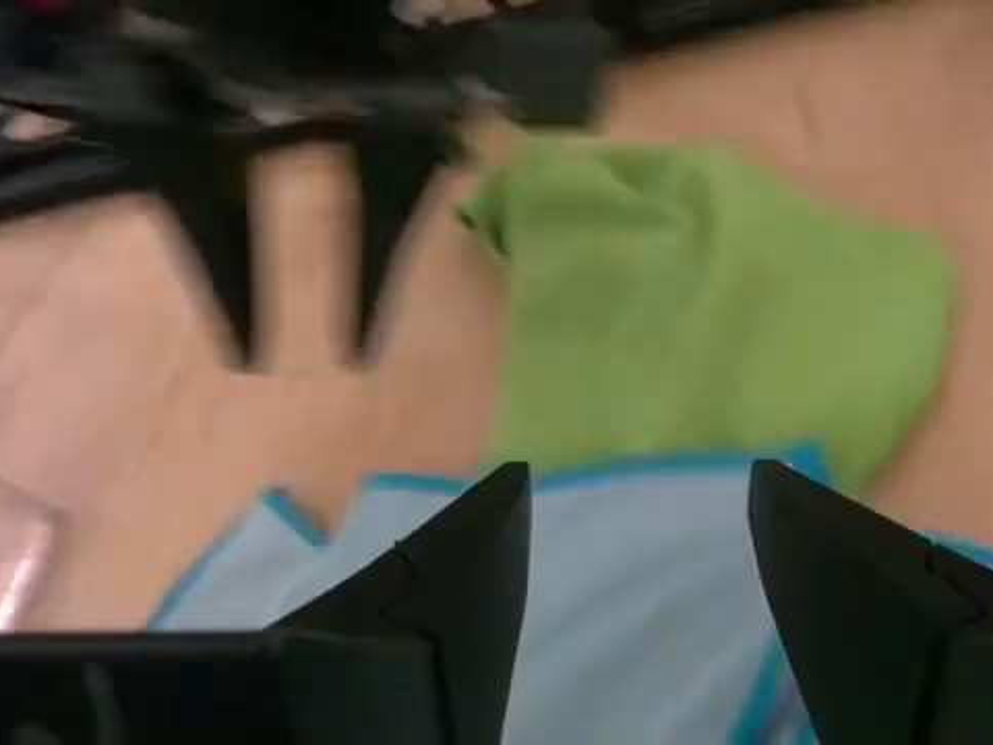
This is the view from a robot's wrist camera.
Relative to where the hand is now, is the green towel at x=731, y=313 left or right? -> right
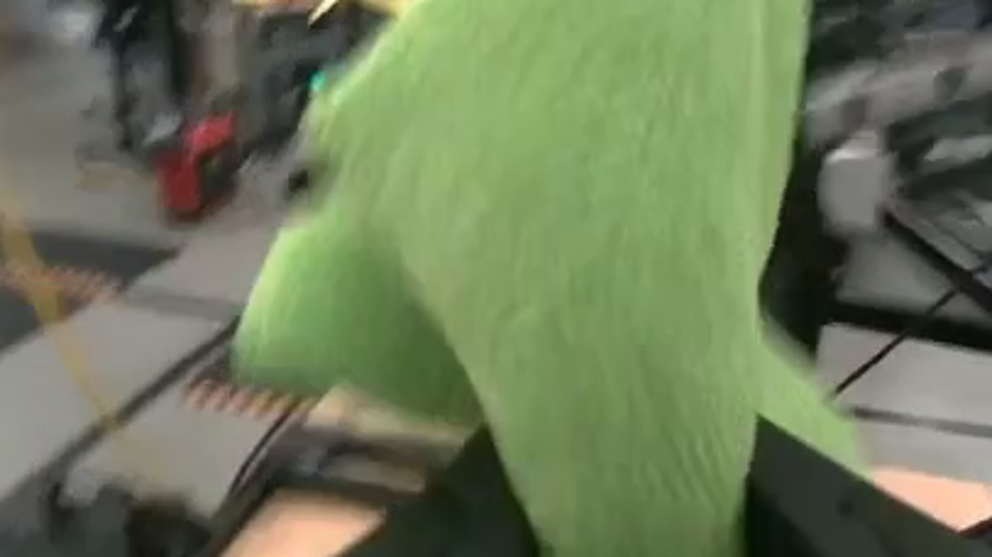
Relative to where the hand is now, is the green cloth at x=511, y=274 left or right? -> left
